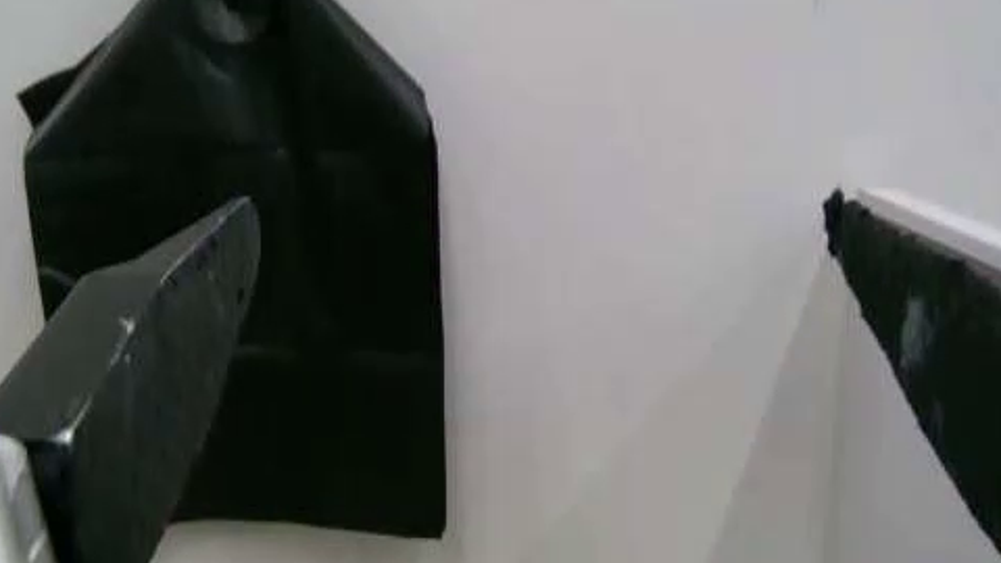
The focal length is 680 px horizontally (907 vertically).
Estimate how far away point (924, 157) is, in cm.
55.2
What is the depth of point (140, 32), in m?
0.488
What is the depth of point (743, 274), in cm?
56.1
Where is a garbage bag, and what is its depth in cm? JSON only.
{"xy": [238, 84], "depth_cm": 49.1}
